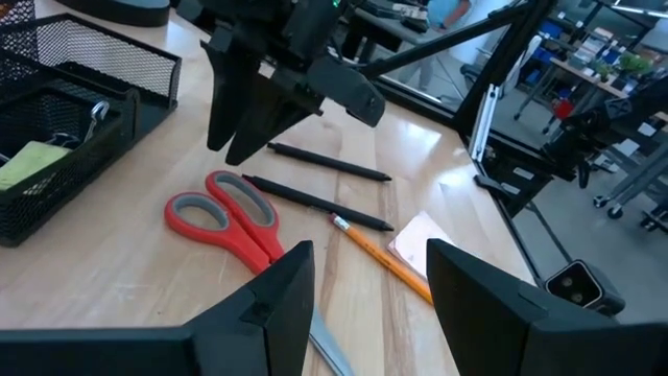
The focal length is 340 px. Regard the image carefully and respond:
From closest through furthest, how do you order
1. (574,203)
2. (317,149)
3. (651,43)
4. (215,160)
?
(215,160) < (317,149) < (574,203) < (651,43)

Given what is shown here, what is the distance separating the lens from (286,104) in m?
0.25

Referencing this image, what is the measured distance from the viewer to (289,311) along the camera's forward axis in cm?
7.3

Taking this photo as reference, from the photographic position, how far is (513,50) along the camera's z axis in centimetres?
57.4

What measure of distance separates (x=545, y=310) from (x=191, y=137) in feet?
1.02

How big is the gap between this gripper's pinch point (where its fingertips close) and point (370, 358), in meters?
0.13

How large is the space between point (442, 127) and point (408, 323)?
0.47 metres

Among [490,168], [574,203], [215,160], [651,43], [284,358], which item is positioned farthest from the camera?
[651,43]

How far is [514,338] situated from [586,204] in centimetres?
408.6

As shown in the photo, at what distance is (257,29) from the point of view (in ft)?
0.74

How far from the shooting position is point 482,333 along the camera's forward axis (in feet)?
0.24

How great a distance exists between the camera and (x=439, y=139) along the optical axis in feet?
1.92

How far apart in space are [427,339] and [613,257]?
10.395 feet

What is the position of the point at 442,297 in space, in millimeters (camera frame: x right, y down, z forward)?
(29, 29, 93)

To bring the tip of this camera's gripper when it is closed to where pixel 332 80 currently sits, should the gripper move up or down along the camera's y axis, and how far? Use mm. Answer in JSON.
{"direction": "up", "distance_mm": 83}

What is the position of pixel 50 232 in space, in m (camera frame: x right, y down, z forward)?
(-0.162, 0.023, 0.189)

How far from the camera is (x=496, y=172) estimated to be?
0.69 m

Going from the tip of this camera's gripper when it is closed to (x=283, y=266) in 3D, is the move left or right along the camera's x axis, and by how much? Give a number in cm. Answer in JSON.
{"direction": "left", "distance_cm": 2.4}

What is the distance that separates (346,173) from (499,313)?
1.003ft

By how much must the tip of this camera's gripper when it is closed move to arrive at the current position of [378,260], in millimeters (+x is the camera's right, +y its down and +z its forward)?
(24, 38, 169)

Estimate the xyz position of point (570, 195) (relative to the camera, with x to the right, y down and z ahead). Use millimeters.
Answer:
(2334, 42, 3347)

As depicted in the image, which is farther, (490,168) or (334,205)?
(490,168)

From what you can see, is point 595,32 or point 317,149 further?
point 595,32

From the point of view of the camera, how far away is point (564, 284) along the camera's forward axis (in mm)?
315

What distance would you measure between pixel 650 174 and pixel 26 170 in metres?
4.40

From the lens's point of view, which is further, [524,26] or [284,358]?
[524,26]

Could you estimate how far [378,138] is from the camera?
47.9cm
